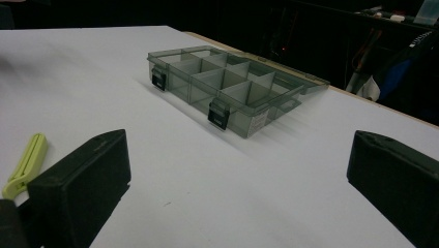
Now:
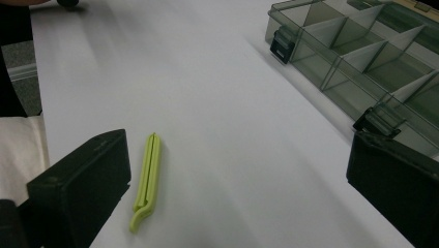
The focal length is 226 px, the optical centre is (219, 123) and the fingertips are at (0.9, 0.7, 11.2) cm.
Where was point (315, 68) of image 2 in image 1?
[184, 91]
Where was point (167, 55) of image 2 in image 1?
[63, 90]
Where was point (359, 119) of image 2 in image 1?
[209, 112]
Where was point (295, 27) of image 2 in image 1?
[163, 64]
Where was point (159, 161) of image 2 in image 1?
[41, 152]
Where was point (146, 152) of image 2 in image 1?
[29, 145]
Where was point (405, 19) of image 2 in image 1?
[240, 60]
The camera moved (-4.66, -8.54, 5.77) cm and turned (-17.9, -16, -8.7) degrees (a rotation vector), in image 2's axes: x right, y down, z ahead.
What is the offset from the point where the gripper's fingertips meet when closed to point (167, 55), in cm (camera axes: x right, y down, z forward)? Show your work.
Match in image 1: (63, 90)
Lens distortion: small
With the camera's turn undone = (63, 90) rotated by (17.9, 16, 8.7) degrees = (143, 3)
Parallax in y = 3 - 55 = -52 px
Pixels from centre = 3 - 123 = -120 px
Depth = (focal length * move down - pixels from centre * move ahead) / parallax = (226 * (-8.54) - (-120) * 5.77) / (-52) = (-1930.04 - (-692.4)) / (-52) = -1237.64 / (-52) = 23.8 cm
Right of the camera = (x - centre x) * depth / focal length = (167 - 219) * 23.8 / 226 = -5.5 cm
Down from the camera = (y - centre y) * depth / focal length = (55 - 123) * 23.8 / 226 = -7.2 cm
From the fingertips = (right, down, depth) - fingertips = (-5.5, -7.2, 23.8) - (0.9, 0.7, 11.2) = (-6.4, -7.9, 12.6) cm
Between the fingers? no
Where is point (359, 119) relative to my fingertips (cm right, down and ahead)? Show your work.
Match in image 1: (209, 112)
Lens distortion: small
With the camera's turn undone = (209, 112) rotated by (17.9, 16, 8.7) degrees = (283, 40)
Parallax in y = 40 - 119 = -79 px
Pixels from centre = 40 - 123 = -83 px
Depth = (focal length * move down - pixels from centre * move ahead) / parallax = (226 * (-8.54) - (-83) * 5.77) / (-79) = (-1930.04 - (-478.91)) / (-79) = -1451.13 / (-79) = 18.4 cm
Right of the camera ≈ 11.6 cm
Down from the camera ≈ -0.4 cm
From the fingertips = (right, down, depth) - fingertips = (11.6, -0.4, 18.4) - (0.9, 0.7, 11.2) = (10.7, -1.1, 7.2) cm
Between the fingers? no
